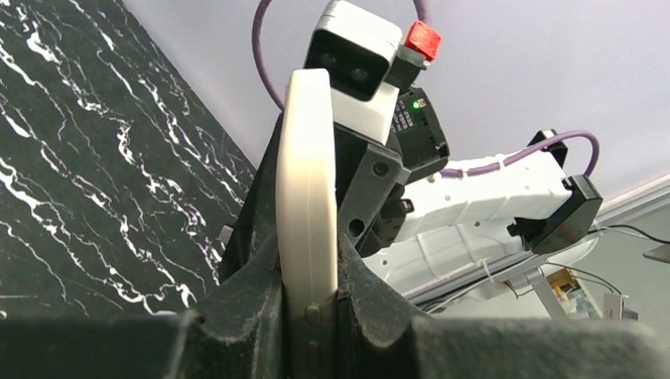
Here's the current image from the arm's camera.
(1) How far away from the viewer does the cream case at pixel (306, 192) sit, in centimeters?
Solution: 8.5
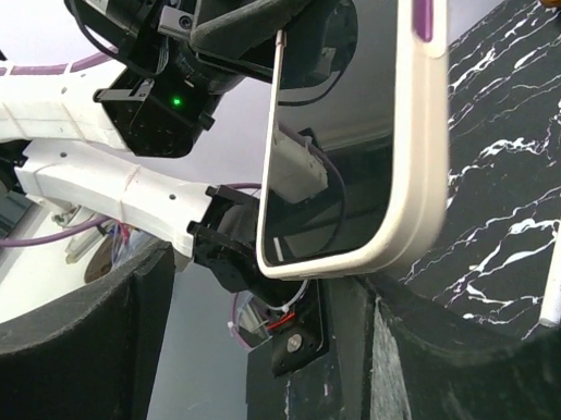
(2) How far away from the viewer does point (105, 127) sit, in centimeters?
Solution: 35.3
